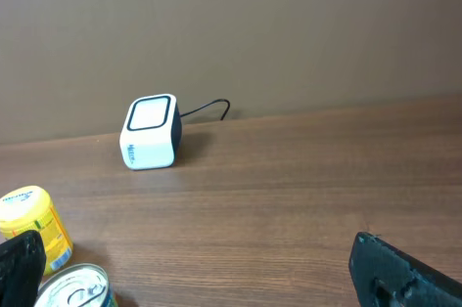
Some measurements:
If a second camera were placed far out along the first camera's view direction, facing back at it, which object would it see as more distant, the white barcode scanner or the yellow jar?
the yellow jar
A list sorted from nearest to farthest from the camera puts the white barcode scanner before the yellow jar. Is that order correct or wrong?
wrong
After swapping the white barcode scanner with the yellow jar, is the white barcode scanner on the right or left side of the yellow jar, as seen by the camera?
left
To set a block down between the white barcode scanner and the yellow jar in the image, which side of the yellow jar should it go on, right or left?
right
